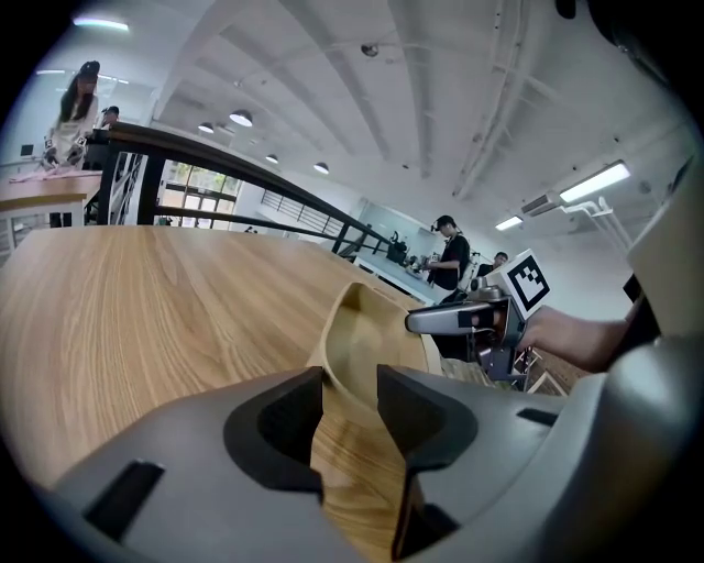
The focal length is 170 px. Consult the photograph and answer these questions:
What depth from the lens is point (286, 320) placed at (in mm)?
283

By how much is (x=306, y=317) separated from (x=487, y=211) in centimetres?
650.5

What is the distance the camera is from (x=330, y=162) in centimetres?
561.5

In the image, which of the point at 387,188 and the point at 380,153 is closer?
the point at 380,153

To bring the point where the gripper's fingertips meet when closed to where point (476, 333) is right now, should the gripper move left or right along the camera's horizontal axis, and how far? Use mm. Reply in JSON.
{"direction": "right", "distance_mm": 168}

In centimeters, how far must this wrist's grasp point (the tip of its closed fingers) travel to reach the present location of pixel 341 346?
4.5

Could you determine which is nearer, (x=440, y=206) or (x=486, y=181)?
(x=486, y=181)

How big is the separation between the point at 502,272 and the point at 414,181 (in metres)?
6.237

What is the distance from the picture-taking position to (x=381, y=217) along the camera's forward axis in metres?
6.004

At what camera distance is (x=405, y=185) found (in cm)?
510.4

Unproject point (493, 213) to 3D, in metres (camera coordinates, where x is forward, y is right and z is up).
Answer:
(4.166, 4.651, 2.284)

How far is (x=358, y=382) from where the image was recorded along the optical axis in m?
0.134

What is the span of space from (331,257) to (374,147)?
18.542 ft

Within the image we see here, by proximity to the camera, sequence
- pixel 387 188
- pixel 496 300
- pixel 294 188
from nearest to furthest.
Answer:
1. pixel 496 300
2. pixel 294 188
3. pixel 387 188

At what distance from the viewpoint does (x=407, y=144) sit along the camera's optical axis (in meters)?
3.669

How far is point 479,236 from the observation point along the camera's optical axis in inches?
184.72

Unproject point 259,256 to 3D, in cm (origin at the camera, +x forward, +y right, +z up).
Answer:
(46.0, -27.1, 8.2)

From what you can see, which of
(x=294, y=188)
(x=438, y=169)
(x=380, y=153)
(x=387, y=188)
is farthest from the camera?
(x=387, y=188)

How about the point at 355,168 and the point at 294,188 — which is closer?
the point at 294,188

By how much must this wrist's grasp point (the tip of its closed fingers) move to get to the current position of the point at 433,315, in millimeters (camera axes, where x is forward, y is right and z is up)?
(78, 94, 16)

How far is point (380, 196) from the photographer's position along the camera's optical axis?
561.6 centimetres

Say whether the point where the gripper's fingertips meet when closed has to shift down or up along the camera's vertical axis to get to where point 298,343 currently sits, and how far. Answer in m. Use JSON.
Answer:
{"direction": "down", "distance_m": 0.040}

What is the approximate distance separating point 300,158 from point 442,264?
22.989 feet

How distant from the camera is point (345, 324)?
175 millimetres

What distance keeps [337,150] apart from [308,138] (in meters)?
1.139

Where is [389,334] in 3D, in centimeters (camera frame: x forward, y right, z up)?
(18.9, 4.7, -6.0)

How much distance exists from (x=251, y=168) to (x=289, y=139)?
6.494 metres
